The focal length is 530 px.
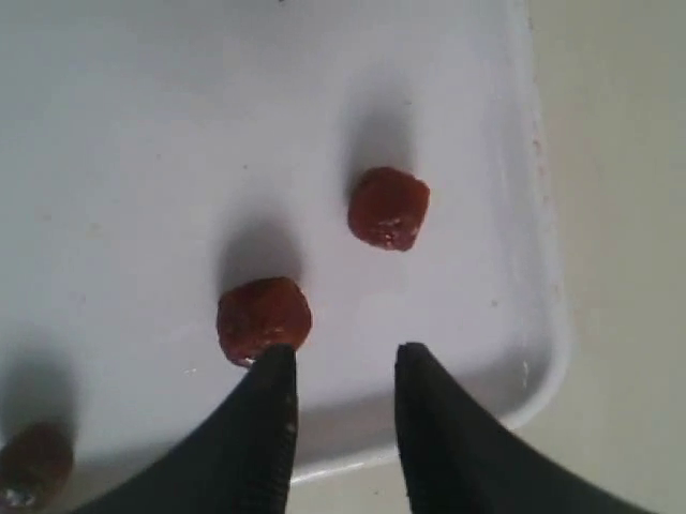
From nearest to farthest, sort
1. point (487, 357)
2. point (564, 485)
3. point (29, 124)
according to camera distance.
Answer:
point (564, 485) → point (29, 124) → point (487, 357)

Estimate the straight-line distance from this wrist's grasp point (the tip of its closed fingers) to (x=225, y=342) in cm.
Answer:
5.0

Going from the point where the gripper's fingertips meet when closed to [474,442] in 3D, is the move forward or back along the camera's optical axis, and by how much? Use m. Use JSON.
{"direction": "back", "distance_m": 0.043}

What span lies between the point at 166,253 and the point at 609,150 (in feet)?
0.509

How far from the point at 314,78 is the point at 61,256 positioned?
0.096 meters

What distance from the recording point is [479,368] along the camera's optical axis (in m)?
0.188

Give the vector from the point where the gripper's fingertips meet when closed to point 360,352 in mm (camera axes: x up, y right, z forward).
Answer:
(-7, 5, 61)

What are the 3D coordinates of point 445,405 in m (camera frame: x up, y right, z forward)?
(-0.028, 0.017, 0.088)

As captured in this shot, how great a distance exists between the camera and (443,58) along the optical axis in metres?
0.174

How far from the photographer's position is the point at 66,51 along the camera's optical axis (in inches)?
6.21

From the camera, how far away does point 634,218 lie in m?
0.192

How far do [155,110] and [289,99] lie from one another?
0.135 ft

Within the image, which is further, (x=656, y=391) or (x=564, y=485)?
(x=656, y=391)

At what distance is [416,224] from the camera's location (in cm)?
15.6

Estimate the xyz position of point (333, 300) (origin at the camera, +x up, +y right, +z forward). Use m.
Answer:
(-0.022, -0.002, 0.177)

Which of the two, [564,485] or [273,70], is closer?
[564,485]

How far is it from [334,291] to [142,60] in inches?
3.69

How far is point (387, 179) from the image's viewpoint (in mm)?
159

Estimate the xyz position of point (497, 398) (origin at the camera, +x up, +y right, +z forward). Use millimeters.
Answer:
(-57, 55, 187)

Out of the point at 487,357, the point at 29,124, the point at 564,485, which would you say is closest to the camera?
the point at 564,485

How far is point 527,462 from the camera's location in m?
0.072

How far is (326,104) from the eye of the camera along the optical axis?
0.170 metres

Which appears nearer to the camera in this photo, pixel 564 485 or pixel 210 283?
pixel 564 485

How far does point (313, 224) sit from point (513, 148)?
7.3 cm

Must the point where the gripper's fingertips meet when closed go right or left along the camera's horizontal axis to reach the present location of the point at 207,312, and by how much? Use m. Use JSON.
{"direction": "left", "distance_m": 0.045}

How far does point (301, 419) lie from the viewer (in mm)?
180

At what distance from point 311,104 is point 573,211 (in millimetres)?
99
